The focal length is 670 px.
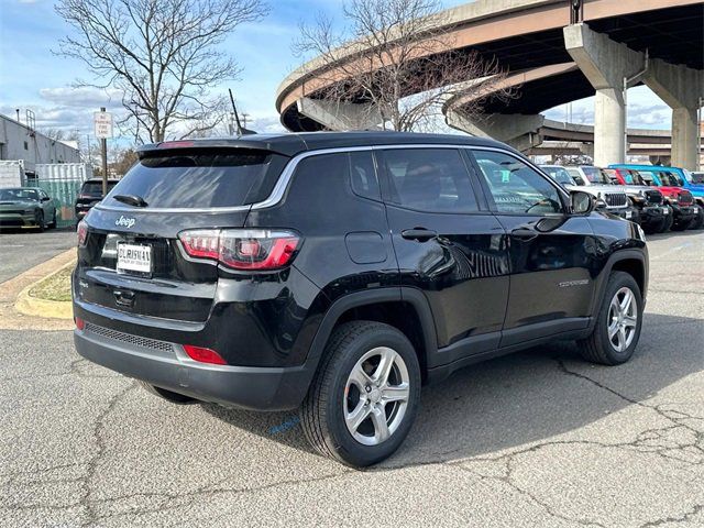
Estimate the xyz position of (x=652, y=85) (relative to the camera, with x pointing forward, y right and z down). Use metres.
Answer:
(41.12, 18.41, -10.94)

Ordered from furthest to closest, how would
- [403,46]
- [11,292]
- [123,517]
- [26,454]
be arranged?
[403,46]
[11,292]
[26,454]
[123,517]

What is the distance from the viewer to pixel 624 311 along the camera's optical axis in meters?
5.68

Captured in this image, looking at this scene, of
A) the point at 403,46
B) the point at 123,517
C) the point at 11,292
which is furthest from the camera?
the point at 403,46

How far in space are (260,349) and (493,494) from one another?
1388 mm

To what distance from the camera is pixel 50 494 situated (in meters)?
3.40

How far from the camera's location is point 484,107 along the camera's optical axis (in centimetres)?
4928

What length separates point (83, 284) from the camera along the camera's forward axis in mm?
4094

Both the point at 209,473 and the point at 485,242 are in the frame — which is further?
the point at 485,242

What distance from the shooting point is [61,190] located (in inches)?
1134

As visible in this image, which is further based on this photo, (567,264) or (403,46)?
(403,46)

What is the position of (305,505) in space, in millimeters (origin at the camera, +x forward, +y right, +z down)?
(3281, -228, 1179)

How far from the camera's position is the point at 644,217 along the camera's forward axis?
679 inches

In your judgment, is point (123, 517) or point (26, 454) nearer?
point (123, 517)

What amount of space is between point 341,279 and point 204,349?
78 centimetres

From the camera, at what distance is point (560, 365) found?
223 inches

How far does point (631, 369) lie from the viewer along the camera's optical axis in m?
5.57

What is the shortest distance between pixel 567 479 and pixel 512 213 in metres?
1.84

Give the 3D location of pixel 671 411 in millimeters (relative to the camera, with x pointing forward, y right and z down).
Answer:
(4566, 2172, 1006)

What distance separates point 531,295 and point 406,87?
840 inches

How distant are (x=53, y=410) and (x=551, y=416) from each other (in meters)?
3.40

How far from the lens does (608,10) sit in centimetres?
2955

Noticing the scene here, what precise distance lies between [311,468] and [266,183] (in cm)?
158
